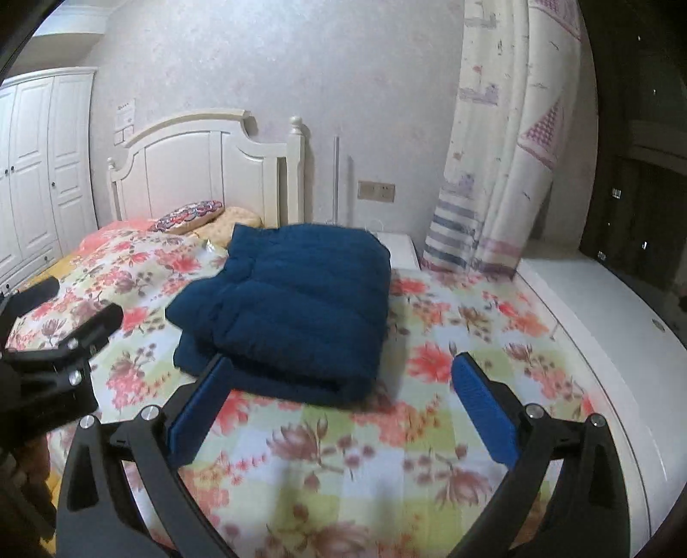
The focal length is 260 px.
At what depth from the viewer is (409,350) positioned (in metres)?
0.374

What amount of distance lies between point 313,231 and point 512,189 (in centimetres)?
43.7

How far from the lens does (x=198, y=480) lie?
0.600 ft

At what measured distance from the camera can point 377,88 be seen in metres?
0.985

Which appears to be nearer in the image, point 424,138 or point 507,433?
point 507,433

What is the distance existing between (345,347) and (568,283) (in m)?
0.552

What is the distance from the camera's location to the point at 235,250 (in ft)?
1.245

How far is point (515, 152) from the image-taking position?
17.17 inches

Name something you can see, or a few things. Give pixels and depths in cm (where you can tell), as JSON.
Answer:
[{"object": "white headboard", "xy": [202, 172], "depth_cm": 124.4}, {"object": "curtain", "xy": [503, 163], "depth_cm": 49.1}, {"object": "white wardrobe", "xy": [39, 172]}, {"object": "white window ledge", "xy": [601, 326]}, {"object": "white nightstand", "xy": [397, 249], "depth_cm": 112.1}]

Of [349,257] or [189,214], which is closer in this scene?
[349,257]

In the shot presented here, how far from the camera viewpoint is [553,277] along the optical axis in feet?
1.523

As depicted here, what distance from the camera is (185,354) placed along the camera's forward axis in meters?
0.303

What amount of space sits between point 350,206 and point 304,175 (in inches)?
11.00

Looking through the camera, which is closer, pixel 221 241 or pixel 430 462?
pixel 430 462

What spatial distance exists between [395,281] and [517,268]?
0.327 meters

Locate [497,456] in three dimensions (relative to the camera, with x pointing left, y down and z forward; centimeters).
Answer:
(-5.1, 5.8, 6.3)

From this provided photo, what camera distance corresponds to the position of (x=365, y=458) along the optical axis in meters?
0.228

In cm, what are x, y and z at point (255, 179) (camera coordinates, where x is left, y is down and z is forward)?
(43.8, -52.1, 123.2)
